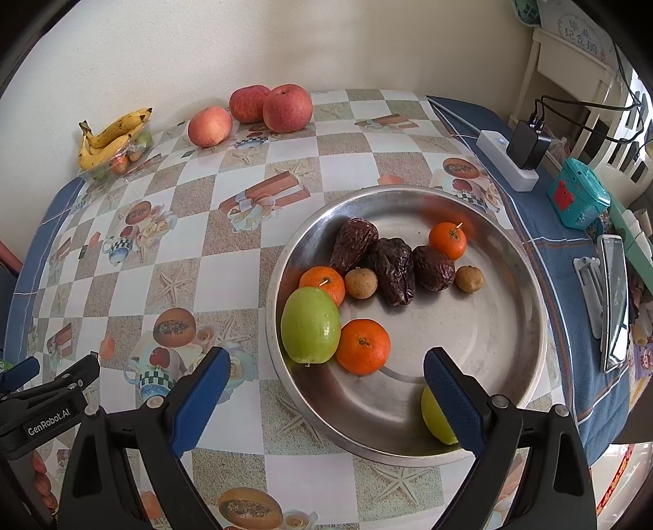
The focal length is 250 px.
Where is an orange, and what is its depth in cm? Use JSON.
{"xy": [363, 347], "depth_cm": 15.5}
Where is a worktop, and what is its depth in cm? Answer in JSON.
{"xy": [286, 163], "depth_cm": 27.5}
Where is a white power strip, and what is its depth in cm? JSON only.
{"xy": [506, 165], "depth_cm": 25.8}
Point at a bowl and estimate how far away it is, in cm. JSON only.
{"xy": [527, 285], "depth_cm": 16.8}
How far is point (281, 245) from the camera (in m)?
0.232
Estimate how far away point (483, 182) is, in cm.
24.7
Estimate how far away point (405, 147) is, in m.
0.276
